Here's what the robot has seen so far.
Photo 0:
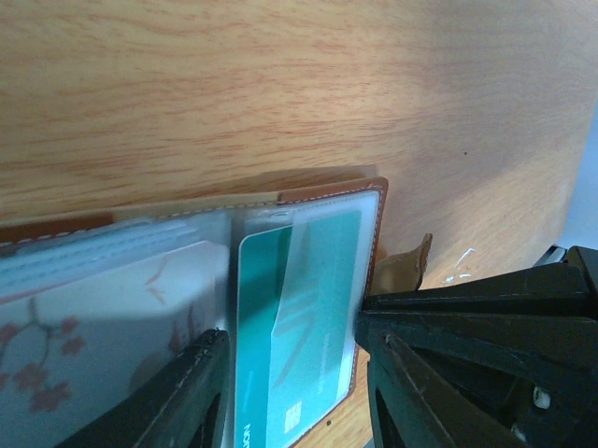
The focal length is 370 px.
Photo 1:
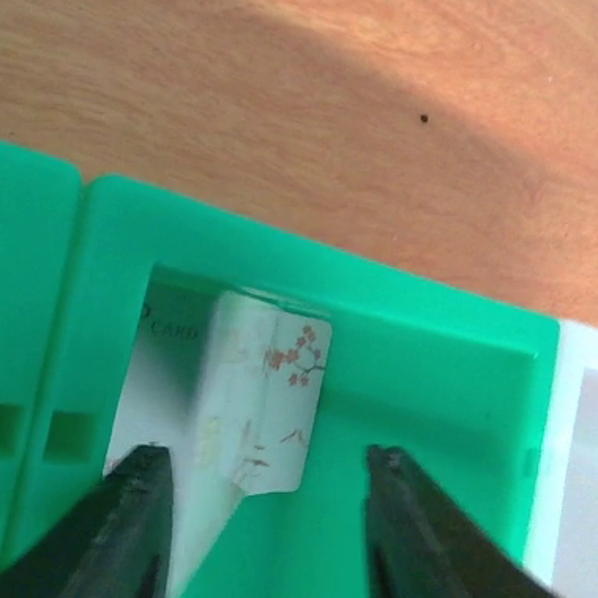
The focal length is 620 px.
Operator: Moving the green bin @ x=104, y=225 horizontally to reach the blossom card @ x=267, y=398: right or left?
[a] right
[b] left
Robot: a
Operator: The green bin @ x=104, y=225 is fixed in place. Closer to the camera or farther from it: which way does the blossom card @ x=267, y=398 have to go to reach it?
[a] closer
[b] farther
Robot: a
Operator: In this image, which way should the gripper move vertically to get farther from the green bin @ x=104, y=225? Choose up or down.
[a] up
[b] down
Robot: b
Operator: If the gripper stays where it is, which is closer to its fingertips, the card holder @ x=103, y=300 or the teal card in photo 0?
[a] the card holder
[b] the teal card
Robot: b
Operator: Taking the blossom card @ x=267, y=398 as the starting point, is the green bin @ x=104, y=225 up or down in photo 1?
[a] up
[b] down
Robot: a
